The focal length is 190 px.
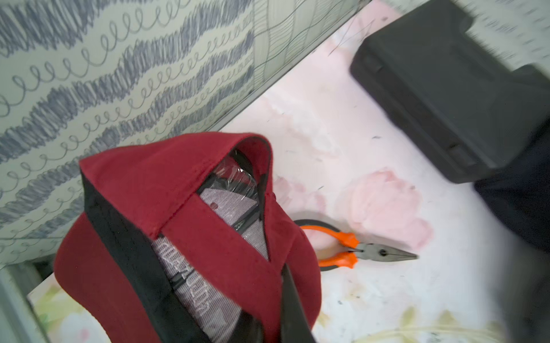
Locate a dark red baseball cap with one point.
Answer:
(134,184)

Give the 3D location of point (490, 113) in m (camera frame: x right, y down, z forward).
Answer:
(0.290, -0.066, 0.254)

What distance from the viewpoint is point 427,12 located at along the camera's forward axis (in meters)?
0.309

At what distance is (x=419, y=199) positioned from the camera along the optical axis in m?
0.278

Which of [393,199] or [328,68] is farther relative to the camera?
[328,68]

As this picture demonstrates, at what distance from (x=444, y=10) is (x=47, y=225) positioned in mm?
633

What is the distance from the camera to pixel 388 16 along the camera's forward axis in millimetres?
399

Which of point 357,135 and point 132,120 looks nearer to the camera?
point 132,120

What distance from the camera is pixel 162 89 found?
0.222 meters

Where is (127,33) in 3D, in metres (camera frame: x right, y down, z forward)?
(-0.121, -0.105, 0.162)

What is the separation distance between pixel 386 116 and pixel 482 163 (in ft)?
0.431

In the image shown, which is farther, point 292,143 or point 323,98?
point 323,98

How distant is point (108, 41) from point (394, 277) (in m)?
0.377

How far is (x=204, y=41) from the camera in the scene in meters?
0.220

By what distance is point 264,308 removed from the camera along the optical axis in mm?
69

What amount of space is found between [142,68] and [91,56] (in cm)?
4.0

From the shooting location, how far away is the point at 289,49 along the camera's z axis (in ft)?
1.170

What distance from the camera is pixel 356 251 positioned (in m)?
0.238
